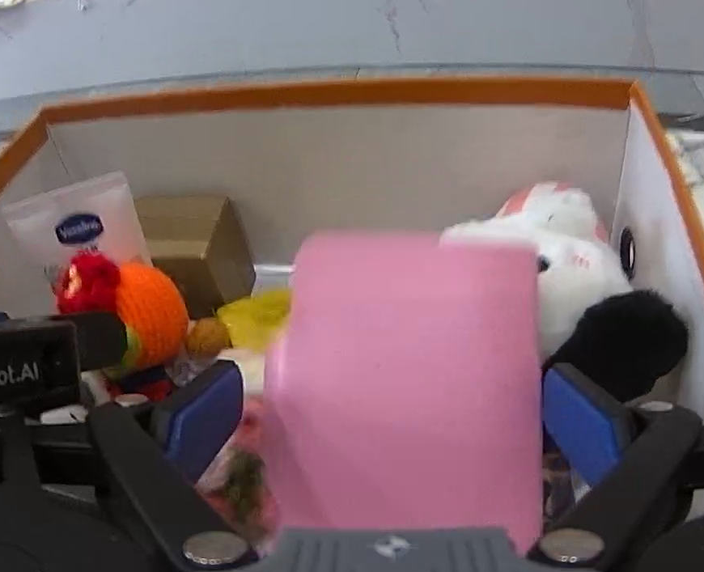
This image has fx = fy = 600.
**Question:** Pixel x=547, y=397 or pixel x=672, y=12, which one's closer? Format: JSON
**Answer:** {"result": "pixel x=547, y=397"}

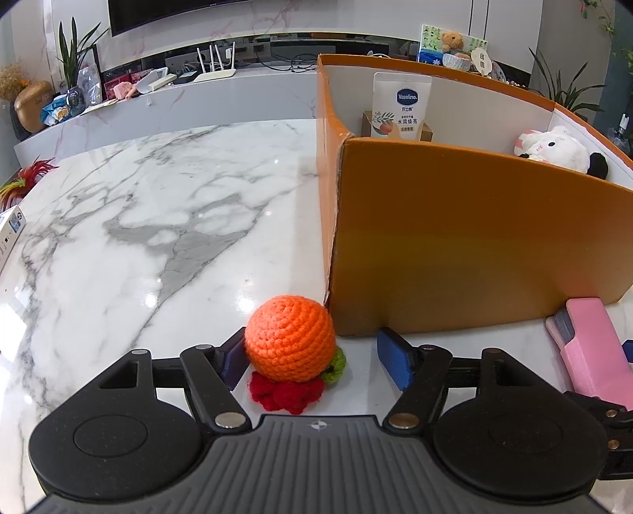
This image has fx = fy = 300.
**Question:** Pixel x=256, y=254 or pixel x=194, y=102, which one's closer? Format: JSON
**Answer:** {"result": "pixel x=256, y=254"}

